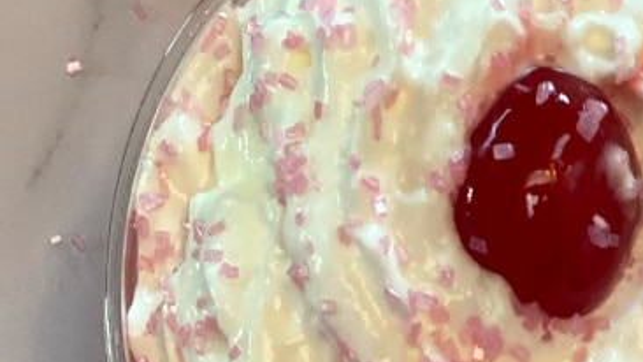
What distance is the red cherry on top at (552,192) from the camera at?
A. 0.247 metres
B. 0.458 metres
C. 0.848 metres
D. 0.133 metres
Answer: A
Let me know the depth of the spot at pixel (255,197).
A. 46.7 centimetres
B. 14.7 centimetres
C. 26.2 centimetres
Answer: C
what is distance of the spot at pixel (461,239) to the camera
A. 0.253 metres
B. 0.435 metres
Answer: A
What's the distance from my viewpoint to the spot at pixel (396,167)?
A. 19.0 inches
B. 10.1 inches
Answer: B
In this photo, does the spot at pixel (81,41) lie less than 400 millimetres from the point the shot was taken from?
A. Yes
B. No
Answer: A
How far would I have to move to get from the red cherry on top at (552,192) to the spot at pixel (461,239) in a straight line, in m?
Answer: 0.013 metres
